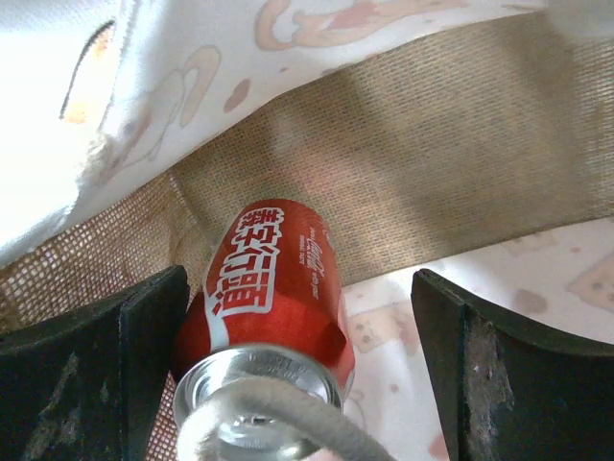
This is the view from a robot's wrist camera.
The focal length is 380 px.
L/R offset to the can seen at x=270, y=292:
Left: 1.1 cm.
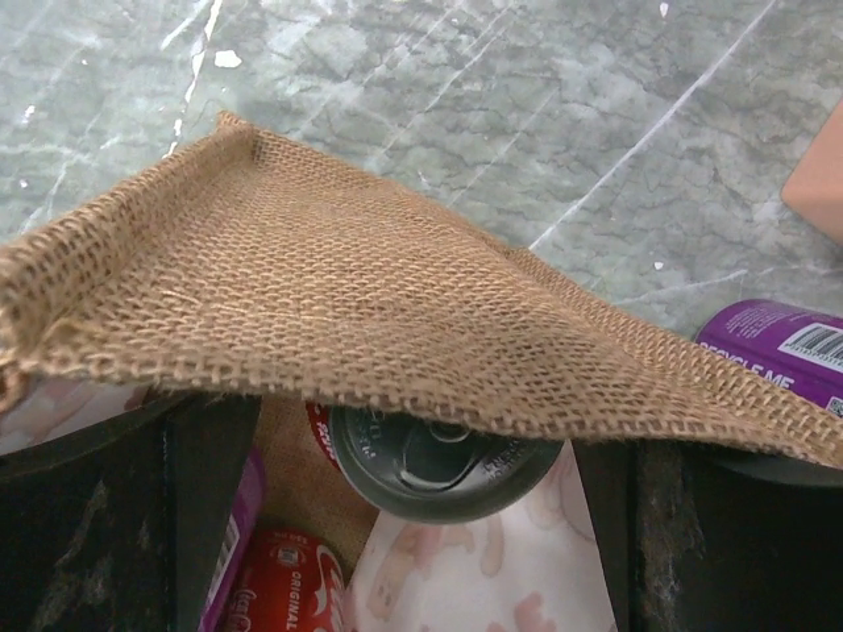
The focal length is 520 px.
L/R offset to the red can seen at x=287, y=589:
Left: 5.1 cm.
